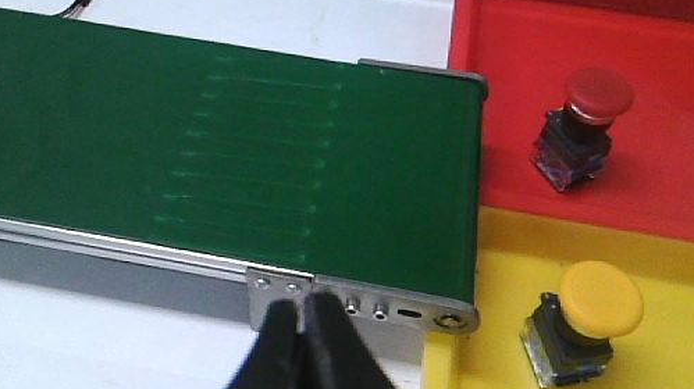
What is the lateral distance, with direction, from the gripper tips to the red button near 600,90? Right: 0.166 m
What is the lateral distance, with direction, from the gripper tips to the yellow button near 602,306? Right: 0.134 m
Looking down the gripper's axis, how far ahead of the tips is the red button near 600,90? 0.286 m
find the forward offset of the yellow button near 602,306 from the fingertips along the tool axis 0.176 m
